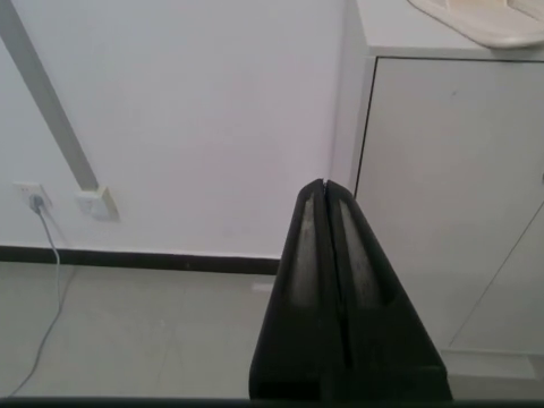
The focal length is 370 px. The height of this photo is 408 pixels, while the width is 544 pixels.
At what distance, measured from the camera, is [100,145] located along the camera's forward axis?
2.146 ft

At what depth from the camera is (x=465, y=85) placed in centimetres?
29.5

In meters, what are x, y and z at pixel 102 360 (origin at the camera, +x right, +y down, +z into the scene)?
(-0.333, 0.309, 0.735)

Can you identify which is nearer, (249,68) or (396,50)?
(396,50)

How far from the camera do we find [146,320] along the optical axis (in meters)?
0.788

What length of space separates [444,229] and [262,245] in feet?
1.470

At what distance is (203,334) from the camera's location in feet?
2.510

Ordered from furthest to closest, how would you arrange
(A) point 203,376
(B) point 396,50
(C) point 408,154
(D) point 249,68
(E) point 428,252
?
(A) point 203,376, (D) point 249,68, (E) point 428,252, (C) point 408,154, (B) point 396,50

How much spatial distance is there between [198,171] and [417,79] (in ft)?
1.496

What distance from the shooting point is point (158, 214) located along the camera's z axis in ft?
2.471

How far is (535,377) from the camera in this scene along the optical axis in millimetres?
700

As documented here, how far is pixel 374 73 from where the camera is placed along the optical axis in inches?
11.64

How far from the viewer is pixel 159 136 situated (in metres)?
0.632

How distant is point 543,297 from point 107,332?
2.586 ft

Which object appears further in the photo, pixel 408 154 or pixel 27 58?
pixel 27 58

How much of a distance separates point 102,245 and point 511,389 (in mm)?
902

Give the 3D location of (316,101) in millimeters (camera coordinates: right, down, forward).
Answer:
(69, -158, 566)

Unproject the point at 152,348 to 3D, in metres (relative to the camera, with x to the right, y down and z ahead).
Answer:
(-0.240, 0.291, 0.748)

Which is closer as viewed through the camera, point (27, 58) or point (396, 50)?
point (396, 50)

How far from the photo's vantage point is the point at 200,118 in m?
0.604

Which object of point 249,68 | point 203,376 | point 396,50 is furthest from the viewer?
point 203,376

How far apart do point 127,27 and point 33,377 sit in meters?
0.661

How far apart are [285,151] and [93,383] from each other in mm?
567
